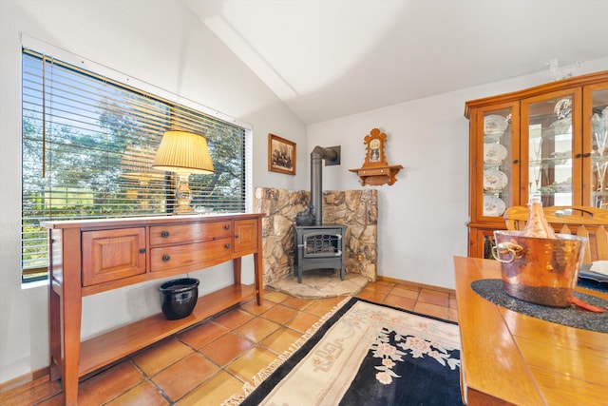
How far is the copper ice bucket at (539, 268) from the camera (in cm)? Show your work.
Opposite edges: (492, 254), (584, 254)
Real size ≈ 22.6 cm
Size in the image = 584 − 492 = 92 px
Focal length ≈ 230 px
Depth = focal length × real size ÷ size in the image = 230 × 22.6 ÷ 92 = 56.5 cm
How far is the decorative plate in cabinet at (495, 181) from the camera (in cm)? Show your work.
Opposite edges: (483, 180), (508, 180)
Real size ≈ 22.7 cm
Size in the image = 508 − 483 = 25 px
Depth = focal length × real size ÷ size in the image = 230 × 22.7 ÷ 25 = 208.8 cm
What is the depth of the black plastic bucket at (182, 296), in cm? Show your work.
Opposite edges: (180, 278), (180, 319)
Real size ≈ 29.4 cm
Size in the image = 319 − 278 = 41 px
Depth = focal length × real size ÷ size in the image = 230 × 29.4 ÷ 41 = 164.9 cm
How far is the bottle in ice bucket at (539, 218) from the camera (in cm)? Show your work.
Opposite edges: (533, 198), (550, 238)
Real size ≈ 12.1 cm
Size in the image = √((550 − 533)² + (238 − 198)²) = 43 px
Depth = focal length × real size ÷ size in the image = 230 × 12.1 ÷ 43 = 64.7 cm
